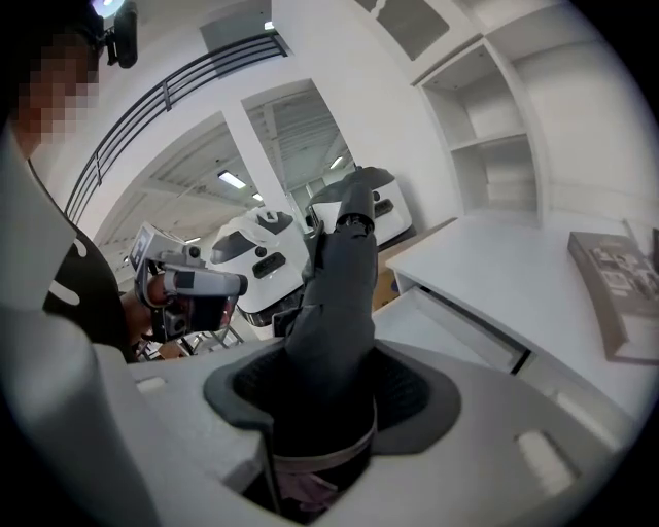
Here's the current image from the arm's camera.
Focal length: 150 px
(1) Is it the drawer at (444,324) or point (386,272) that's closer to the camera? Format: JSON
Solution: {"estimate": "drawer at (444,324)"}
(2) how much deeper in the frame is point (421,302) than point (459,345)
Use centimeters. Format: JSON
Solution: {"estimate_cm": 13.8}
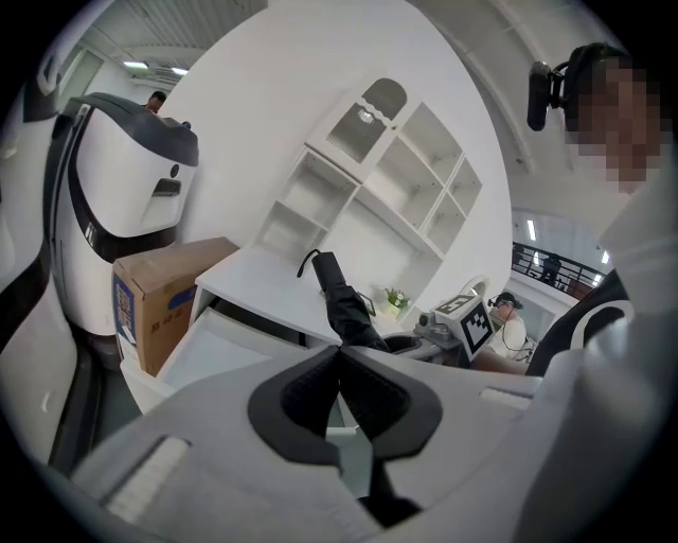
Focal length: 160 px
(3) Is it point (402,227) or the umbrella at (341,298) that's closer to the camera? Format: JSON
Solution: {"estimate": "umbrella at (341,298)"}
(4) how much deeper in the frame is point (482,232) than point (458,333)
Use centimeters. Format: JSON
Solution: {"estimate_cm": 113.7}
